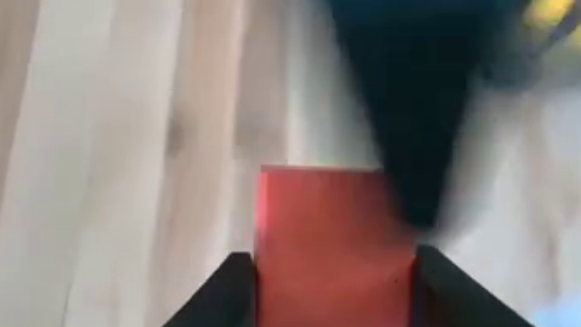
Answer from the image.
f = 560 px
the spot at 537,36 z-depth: 0.456 meters
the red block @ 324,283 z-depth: 0.097 meters
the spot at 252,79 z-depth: 0.386 meters
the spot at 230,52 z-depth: 0.386 meters
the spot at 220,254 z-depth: 0.341 meters
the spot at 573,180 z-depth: 0.470 meters
